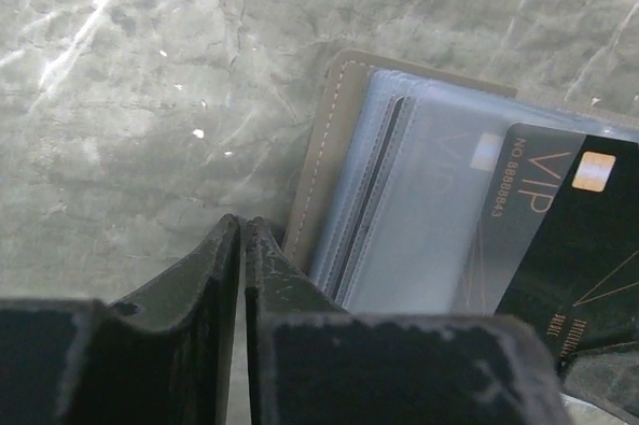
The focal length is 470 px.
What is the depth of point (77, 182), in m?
0.148
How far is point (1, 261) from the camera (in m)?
0.155
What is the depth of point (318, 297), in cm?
8.6
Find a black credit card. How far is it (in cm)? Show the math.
Position in the image: (600, 245)
Edge pixels: (559, 356), (637, 143)
Size in the image = √((637 - 559)² + (356 - 143)²) = 227 px
Physical size ≈ 7.1 cm
Depth = focal length × physical size / size in the image = 470 × 7.1 / 227 = 14.7 cm
